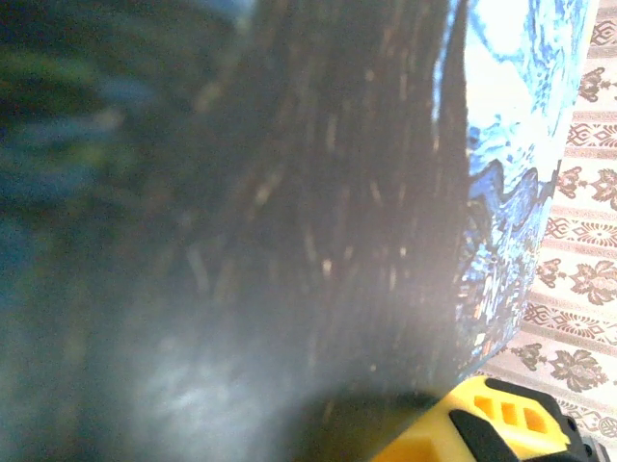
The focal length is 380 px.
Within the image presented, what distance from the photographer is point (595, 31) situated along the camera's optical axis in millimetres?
533

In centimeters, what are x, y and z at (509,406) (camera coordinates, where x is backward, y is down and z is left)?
(-16.7, 7.9, -8.9)

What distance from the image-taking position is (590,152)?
0.544 meters

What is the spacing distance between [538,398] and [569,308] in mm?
486

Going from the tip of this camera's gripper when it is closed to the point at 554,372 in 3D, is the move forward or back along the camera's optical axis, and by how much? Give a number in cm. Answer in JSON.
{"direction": "forward", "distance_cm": 48.9}

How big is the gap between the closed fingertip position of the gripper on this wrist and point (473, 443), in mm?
45

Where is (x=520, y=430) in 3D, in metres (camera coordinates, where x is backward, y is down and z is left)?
(-0.160, 0.086, -0.090)

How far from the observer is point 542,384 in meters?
0.592

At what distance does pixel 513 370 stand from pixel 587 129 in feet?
1.285

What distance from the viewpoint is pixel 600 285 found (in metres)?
0.546

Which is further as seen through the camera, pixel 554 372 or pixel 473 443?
pixel 554 372

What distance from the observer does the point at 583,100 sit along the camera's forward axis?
21.46 inches

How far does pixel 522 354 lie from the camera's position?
1.987 ft

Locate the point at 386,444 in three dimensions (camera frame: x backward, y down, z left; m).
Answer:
(-0.059, 0.034, -0.012)

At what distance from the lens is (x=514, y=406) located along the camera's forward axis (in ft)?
0.544

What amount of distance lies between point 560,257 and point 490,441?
2.052 ft

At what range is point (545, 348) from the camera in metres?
0.588

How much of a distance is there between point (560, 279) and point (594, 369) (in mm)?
139

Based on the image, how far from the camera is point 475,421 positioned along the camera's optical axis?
6.0 centimetres

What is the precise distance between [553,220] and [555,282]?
9.6cm

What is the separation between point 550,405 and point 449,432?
0.161 m
